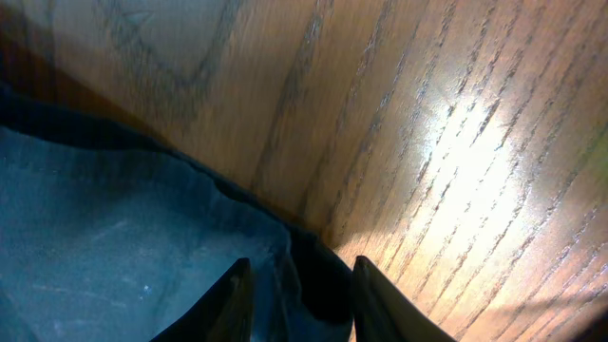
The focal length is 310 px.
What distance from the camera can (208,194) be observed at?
0.105 meters

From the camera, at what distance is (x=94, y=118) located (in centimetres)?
10.3

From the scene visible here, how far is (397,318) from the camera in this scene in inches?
2.42

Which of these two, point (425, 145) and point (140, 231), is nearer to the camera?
point (425, 145)

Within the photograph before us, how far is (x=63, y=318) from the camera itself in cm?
12.9

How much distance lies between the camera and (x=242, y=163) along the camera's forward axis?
0.343 feet

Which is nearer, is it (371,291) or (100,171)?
(371,291)

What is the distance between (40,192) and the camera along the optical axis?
0.339ft

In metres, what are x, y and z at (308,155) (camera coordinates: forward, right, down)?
(0.099, 0.002, -0.005)

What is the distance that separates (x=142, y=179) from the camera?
0.104 meters

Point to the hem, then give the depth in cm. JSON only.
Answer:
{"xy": [313, 276], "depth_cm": 10.5}

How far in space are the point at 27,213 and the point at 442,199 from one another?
0.139 metres

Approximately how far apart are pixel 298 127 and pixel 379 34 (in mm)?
34

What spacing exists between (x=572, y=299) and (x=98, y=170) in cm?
16.3

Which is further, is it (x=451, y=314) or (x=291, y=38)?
(x=451, y=314)

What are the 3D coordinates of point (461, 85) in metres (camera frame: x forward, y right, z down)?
(0.081, 0.042, -0.022)

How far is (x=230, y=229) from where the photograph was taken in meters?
0.107

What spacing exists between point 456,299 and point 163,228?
0.357 ft
